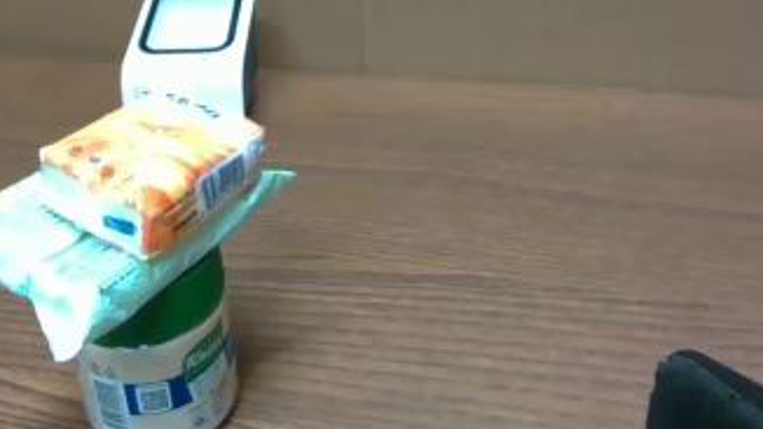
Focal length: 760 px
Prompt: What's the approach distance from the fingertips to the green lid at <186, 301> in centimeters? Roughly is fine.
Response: 16cm.

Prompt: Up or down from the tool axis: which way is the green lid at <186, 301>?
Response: Down.

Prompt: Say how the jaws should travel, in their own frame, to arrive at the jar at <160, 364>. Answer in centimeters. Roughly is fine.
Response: Left by 5cm, down by 14cm, forward by 15cm.

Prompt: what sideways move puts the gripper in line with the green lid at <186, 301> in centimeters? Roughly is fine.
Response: Left by 4cm.

